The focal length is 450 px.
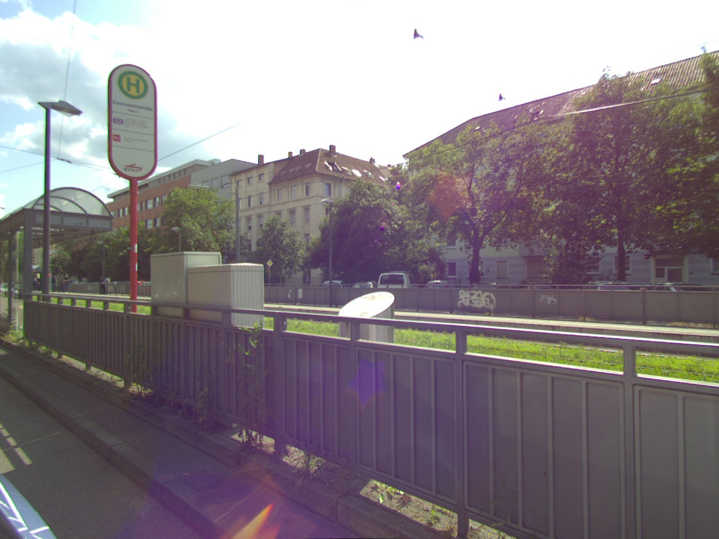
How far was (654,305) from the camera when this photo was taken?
37.0ft

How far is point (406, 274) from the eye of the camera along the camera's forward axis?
26.7 metres

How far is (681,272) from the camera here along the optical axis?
3210cm

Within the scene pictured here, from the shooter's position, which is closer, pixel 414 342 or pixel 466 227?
pixel 414 342

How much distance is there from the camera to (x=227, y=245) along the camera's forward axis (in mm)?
57586

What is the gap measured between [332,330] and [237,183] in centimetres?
6450

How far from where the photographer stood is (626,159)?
2255cm

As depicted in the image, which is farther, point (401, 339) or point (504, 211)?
point (504, 211)

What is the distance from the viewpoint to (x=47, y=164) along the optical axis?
832 cm

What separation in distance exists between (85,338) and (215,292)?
3396mm

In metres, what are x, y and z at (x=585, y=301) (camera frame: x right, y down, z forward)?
(6.24, 0.86, 12.37)

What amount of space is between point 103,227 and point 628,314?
42.3 ft

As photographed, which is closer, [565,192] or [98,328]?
[98,328]

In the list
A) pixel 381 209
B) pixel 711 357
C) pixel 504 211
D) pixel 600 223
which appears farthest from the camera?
pixel 381 209

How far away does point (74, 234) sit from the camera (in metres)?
10.6

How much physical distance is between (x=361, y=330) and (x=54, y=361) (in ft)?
24.7

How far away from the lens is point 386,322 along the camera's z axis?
14.1 meters

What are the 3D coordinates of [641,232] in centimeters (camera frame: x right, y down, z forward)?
(1608, -204, 2561)

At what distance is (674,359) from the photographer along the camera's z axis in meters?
7.75

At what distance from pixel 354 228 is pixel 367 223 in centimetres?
247

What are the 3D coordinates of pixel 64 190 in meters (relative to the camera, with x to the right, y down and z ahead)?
(-6.07, -1.59, 9.22)

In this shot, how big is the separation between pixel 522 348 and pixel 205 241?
4228cm

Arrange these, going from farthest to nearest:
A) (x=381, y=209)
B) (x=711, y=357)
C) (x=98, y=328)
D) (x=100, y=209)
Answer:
(x=381, y=209) → (x=100, y=209) → (x=711, y=357) → (x=98, y=328)
